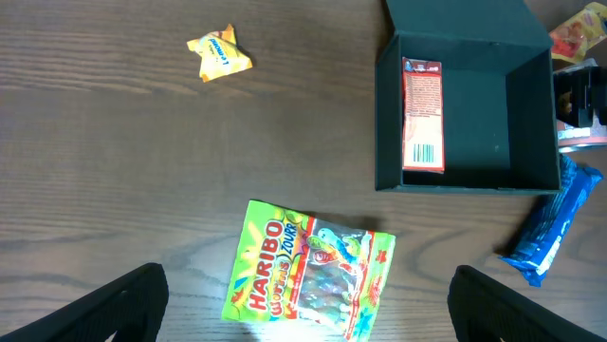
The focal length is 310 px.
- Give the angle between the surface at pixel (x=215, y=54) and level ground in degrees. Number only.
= 16
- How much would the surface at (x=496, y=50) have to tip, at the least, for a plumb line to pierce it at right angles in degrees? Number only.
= 88
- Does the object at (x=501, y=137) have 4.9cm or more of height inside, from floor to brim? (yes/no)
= Yes.
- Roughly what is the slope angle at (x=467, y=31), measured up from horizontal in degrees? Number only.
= 20
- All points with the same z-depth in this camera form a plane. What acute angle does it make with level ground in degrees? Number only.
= 8
